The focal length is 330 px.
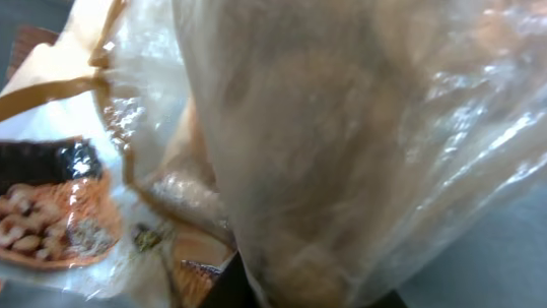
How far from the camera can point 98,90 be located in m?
0.101

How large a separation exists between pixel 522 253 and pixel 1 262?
15.7cm

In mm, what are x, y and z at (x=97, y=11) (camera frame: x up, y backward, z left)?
(41, -96, 50)

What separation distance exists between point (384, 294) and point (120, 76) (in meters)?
0.091

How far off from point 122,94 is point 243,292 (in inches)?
2.66

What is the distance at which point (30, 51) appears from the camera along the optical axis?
0.098 metres

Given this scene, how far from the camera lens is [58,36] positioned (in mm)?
101

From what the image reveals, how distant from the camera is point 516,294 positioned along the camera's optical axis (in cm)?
9.0

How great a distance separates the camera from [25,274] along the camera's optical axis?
0.370 feet

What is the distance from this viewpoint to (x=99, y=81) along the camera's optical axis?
0.328 feet

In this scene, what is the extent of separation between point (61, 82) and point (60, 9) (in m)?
0.021

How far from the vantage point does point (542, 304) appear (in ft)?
0.289

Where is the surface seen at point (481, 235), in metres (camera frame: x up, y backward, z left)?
(-0.023, -0.090, -0.059)

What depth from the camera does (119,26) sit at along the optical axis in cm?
9.6

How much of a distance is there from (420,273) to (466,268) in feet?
0.042

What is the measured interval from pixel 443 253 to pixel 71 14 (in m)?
0.128

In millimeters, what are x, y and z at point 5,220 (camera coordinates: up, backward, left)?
(-21, -107, 83)

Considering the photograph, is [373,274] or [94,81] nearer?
[373,274]

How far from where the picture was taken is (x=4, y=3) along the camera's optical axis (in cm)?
9.0

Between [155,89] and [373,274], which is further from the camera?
[155,89]
